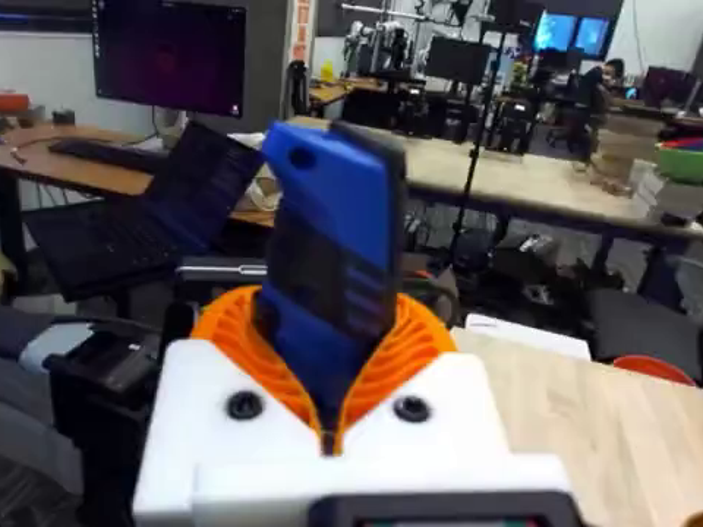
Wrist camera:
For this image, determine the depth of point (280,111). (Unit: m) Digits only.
2.9
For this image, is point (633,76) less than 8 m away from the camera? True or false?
true
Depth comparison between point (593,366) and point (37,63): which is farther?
point (37,63)
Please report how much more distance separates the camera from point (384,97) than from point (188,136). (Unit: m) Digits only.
2.4
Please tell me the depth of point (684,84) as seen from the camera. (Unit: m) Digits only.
5.4
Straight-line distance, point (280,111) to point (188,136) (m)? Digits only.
1.9
